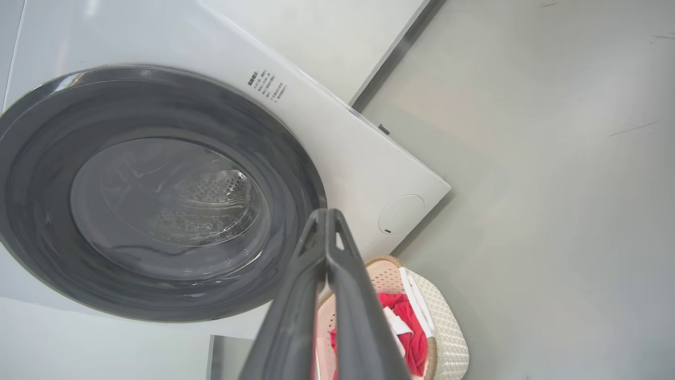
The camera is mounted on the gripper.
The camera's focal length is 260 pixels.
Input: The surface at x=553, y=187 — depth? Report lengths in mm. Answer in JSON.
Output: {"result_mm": 445}
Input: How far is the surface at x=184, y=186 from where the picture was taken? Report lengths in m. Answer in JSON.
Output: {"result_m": 0.437}
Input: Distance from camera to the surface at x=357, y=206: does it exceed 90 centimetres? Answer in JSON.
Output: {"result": false}
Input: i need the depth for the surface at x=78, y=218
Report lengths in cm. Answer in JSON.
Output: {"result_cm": 39.2}
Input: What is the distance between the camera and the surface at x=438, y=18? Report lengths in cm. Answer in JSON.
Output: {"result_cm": 95.4}
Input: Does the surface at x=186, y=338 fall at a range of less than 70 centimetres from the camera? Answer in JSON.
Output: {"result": false}
